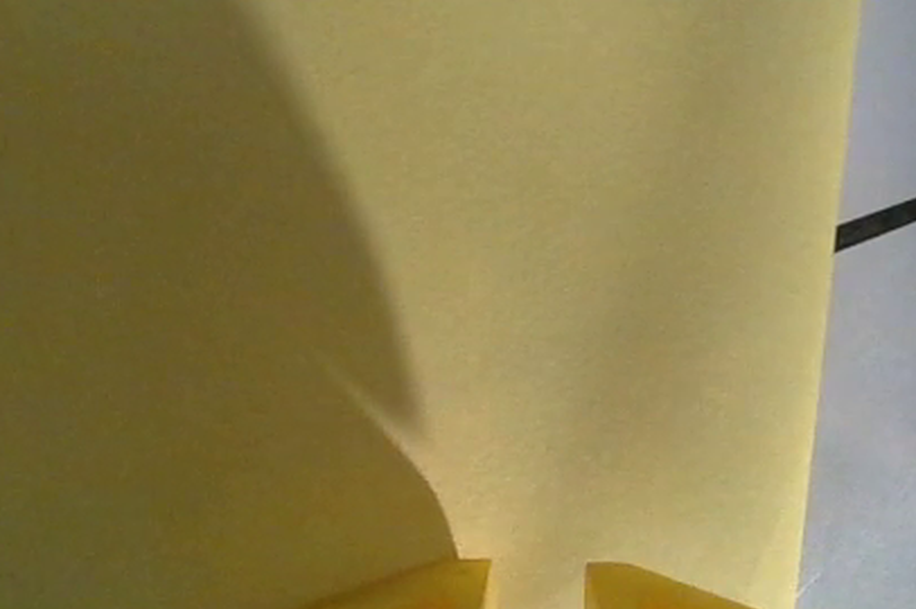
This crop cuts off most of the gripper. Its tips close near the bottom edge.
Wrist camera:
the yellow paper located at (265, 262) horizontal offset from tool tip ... 21 millimetres left
